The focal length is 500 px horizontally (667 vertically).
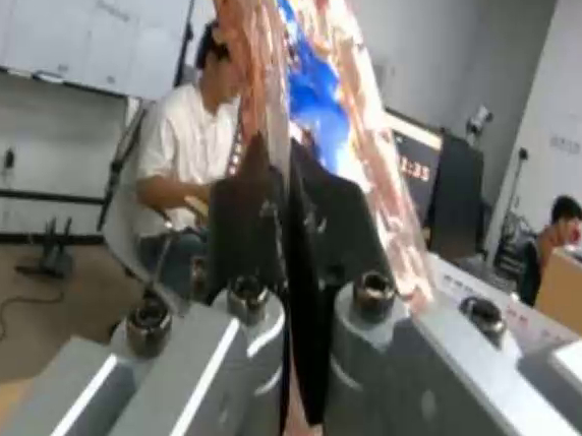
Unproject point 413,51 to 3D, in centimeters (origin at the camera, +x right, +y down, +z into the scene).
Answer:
(129.8, -134.7, 538.1)

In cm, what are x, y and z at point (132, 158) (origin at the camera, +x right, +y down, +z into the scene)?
(-68.4, -19.5, 206.5)

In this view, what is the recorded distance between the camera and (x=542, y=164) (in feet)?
18.592

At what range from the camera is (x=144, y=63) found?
10.109 feet

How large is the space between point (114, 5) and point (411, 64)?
3533 mm

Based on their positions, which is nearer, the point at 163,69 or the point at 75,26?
the point at 75,26

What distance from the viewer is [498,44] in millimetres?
6211

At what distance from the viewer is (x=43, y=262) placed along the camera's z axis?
8.989 ft

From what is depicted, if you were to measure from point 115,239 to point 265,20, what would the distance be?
6.843 ft

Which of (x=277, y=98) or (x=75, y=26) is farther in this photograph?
(x=75, y=26)

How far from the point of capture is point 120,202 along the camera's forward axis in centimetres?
208.7

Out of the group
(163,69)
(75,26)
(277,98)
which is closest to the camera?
(277,98)

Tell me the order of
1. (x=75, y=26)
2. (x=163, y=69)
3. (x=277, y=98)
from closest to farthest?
(x=277, y=98) → (x=75, y=26) → (x=163, y=69)

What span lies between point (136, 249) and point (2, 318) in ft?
2.601

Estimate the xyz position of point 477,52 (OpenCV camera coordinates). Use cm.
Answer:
(228.6, -154.7, 629.1)

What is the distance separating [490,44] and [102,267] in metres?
5.158

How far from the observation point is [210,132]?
2123 mm

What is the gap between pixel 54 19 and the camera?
251.4cm

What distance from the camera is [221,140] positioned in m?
2.123

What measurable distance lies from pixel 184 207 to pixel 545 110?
501.6 cm

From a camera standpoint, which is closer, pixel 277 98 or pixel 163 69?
pixel 277 98

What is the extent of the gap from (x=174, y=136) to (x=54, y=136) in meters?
1.278

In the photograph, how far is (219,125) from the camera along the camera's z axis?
2149 mm
